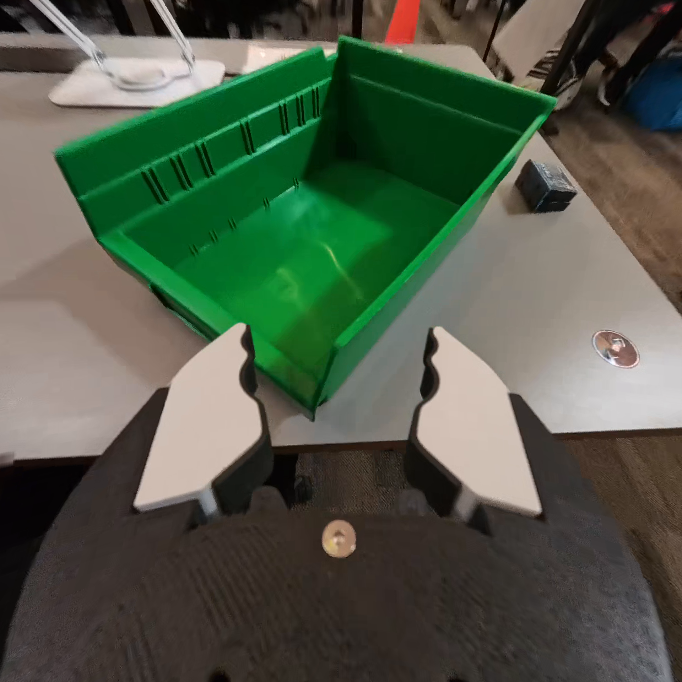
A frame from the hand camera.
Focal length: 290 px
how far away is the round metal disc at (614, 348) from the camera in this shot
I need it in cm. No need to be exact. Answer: 23 centimeters.
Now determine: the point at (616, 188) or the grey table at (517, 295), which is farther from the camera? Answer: The point at (616, 188).
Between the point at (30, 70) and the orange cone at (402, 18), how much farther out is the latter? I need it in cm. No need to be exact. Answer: 171 centimeters.
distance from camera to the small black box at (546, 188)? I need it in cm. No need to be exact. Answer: 30 centimeters.
